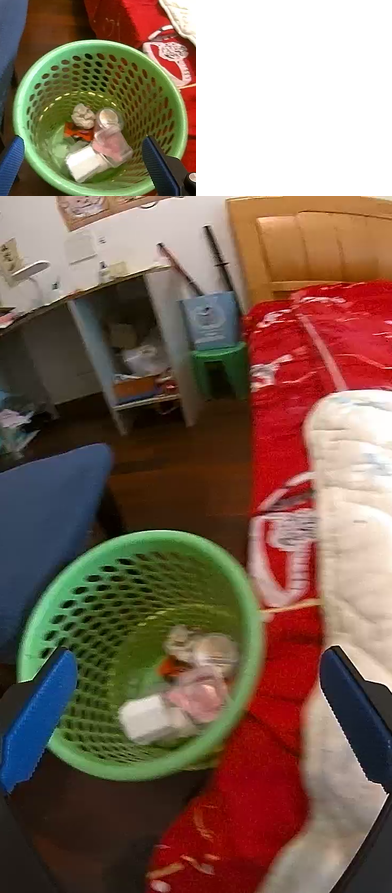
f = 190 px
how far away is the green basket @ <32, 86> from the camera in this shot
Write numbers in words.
Twenty-nine centimetres
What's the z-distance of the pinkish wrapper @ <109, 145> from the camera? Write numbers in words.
Forty-one centimetres
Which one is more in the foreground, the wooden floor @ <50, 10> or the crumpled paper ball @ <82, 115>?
The crumpled paper ball
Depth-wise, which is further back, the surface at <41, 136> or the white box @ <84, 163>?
The surface at <41, 136>
